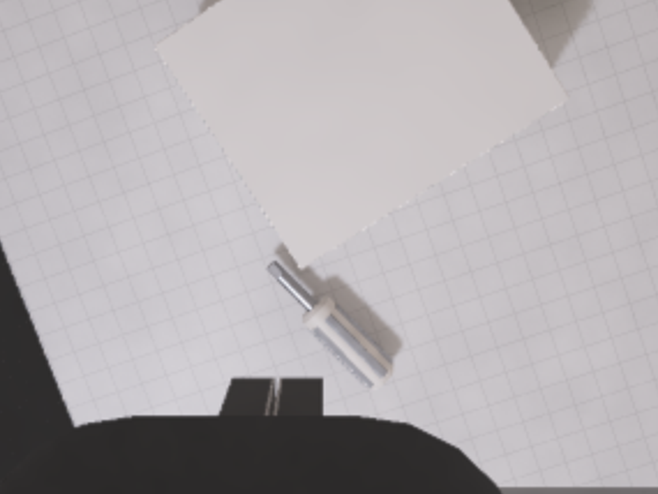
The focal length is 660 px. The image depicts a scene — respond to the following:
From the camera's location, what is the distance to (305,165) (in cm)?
38.3

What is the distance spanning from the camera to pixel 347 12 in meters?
0.366

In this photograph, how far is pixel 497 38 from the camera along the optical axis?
1.208 ft

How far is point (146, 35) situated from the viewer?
0.448m

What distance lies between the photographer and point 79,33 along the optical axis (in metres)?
0.448

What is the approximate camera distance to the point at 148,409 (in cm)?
50.0
